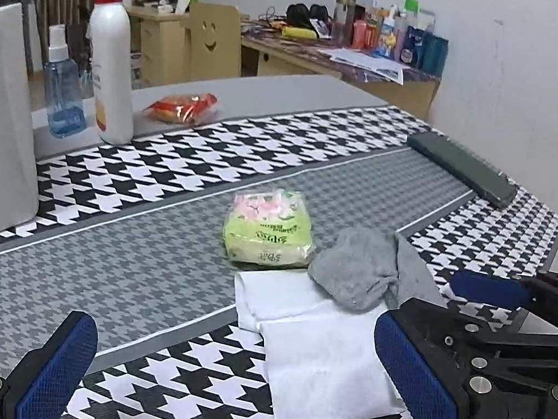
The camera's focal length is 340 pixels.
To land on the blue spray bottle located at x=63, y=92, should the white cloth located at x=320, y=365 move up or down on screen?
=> up
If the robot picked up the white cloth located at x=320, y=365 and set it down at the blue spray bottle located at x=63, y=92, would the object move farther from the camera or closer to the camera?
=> farther
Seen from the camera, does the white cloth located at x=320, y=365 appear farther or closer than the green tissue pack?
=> closer
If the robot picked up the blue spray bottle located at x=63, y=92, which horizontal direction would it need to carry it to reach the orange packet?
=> right
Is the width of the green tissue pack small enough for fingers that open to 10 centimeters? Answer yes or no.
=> yes
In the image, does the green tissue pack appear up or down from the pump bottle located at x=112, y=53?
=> down
